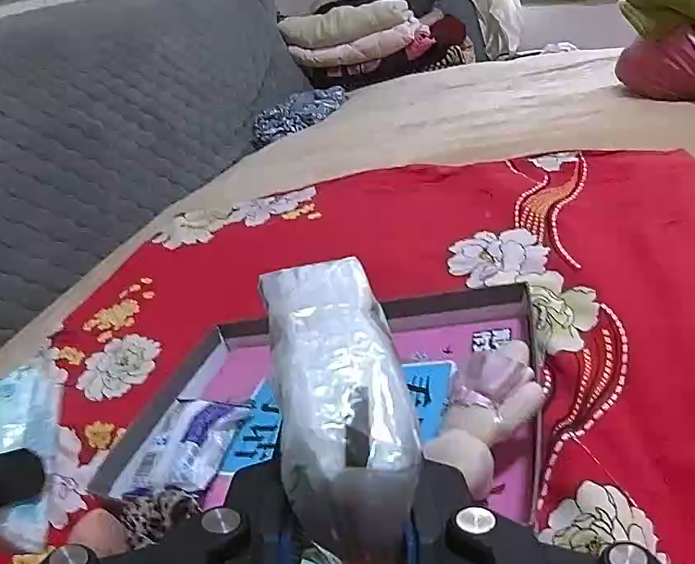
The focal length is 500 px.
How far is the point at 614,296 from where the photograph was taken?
14.37 inches

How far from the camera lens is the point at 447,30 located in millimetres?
2069

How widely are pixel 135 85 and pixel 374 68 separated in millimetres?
1037

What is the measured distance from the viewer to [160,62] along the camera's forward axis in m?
1.151

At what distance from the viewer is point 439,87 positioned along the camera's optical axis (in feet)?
4.605

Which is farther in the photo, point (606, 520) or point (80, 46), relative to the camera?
point (80, 46)

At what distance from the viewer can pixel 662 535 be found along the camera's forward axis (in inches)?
7.73

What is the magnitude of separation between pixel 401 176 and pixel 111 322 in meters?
0.442

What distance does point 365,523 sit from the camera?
0.077 metres

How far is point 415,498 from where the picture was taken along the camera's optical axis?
0.281ft

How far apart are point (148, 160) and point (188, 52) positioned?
424mm

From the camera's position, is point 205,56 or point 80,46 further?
point 205,56

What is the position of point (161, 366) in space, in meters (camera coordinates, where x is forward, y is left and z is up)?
(0.486, 0.191, -0.086)

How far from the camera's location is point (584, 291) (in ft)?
1.253

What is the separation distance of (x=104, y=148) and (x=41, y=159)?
6.68 inches

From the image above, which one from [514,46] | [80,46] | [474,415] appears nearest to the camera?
[474,415]

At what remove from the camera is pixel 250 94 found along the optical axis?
148.8 centimetres

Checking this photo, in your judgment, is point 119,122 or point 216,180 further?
point 216,180

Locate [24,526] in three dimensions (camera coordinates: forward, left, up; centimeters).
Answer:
(14.4, 12.2, -9.1)

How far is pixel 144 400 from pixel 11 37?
2.760 ft

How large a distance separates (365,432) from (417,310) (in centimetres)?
34.3

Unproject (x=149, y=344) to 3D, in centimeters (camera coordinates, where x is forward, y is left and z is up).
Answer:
(52.9, 22.2, -6.9)

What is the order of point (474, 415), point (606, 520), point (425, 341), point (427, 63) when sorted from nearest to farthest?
point (606, 520) < point (474, 415) < point (425, 341) < point (427, 63)
